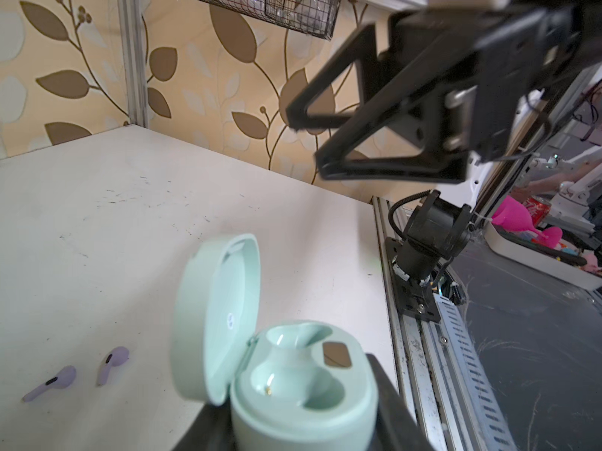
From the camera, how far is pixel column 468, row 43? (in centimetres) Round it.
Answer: 10 cm.
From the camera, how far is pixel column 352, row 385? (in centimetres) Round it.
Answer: 7 cm.
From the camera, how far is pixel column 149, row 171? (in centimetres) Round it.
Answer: 54 cm.
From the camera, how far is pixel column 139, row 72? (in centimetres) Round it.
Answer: 69 cm.
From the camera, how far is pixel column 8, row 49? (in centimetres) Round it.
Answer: 44 cm.
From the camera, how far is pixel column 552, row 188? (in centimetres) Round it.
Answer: 101 cm.
